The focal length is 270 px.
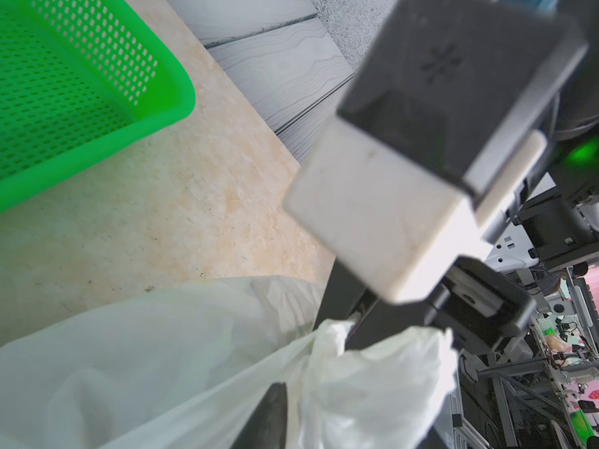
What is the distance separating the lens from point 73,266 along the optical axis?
0.944 ft

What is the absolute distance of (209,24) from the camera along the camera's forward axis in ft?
2.05

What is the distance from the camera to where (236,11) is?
604 millimetres

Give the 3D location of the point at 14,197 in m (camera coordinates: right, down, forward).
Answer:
(-0.197, -0.017, 0.214)

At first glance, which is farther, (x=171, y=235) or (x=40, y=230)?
(x=171, y=235)

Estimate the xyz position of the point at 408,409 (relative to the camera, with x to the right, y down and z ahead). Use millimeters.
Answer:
(29, 46, 65)

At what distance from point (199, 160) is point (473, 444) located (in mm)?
891

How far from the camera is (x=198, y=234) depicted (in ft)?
1.29

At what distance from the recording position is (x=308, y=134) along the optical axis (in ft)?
2.30

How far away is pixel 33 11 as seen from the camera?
363 mm

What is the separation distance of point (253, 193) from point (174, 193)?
0.15m

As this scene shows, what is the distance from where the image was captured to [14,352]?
0.23m

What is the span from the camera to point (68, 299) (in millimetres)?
273

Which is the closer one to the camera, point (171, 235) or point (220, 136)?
point (171, 235)

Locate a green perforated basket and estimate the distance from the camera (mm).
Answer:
[64,110], 348 mm

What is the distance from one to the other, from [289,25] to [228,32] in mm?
138

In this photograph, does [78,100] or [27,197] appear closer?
[27,197]

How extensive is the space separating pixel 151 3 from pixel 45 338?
0.56 metres
